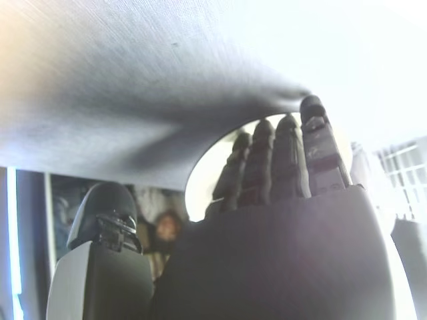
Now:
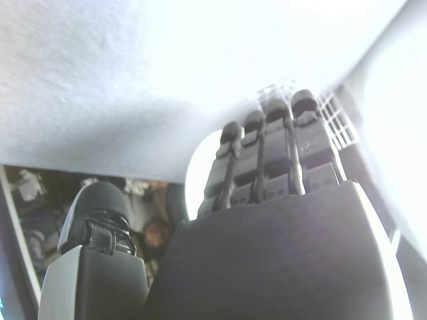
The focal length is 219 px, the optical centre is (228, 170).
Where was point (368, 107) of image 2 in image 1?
out of view
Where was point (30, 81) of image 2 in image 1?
[129, 118]
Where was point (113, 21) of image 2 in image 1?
[254, 78]
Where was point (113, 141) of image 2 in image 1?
[176, 166]
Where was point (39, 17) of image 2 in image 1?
[176, 65]
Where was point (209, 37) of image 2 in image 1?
[339, 99]
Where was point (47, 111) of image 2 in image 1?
[130, 142]
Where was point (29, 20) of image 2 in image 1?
[163, 66]
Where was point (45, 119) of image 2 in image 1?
[124, 147]
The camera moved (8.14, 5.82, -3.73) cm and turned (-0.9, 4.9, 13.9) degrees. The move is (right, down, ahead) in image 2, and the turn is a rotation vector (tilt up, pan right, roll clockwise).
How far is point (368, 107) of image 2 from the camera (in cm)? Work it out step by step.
Match in image 1: out of view, so can't triangulate
Estimated depth ≈ 57.9 cm
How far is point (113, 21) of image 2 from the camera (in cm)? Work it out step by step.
Match in image 1: (254, 78)
Lens distortion: small
Corrected for the turn = (254, 78) rotated by (0.9, -4.9, -13.9) degrees = (212, 73)
Parallax in x = 212 − 113 = 99 px
Pixels from centre = 212 − 228 = -16 px
Depth = (focal length × move right − pixels from centre × move ahead) ÷ parallax = (219 × 8.14 − (-16) × (-3.73)) ÷ 99 = (1782.66 − 59.68) ÷ 99 = 1722.98 ÷ 99 = 17.4 cm
